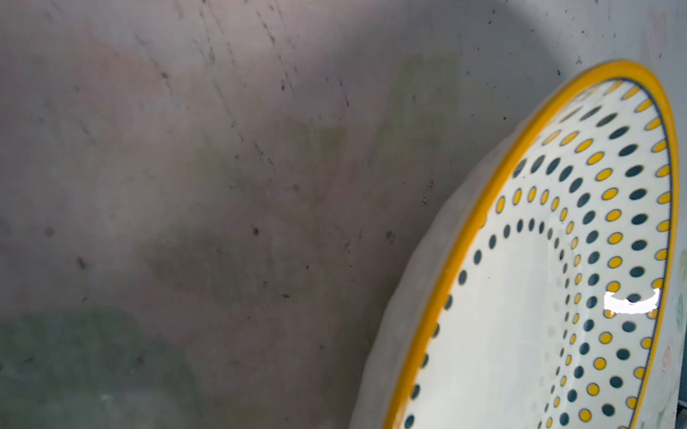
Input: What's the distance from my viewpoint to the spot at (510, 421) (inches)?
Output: Its depth is about 6.5 in.
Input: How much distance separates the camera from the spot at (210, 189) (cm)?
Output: I'd estimate 9.0 cm.
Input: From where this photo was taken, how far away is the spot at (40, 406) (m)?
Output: About 0.073 m from the camera.
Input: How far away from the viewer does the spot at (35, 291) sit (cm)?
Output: The camera is 7.2 cm from the spot at (35, 291).
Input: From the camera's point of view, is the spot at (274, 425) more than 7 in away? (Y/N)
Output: N.
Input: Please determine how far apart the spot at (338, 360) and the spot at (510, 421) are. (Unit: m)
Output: Approximately 0.107 m.
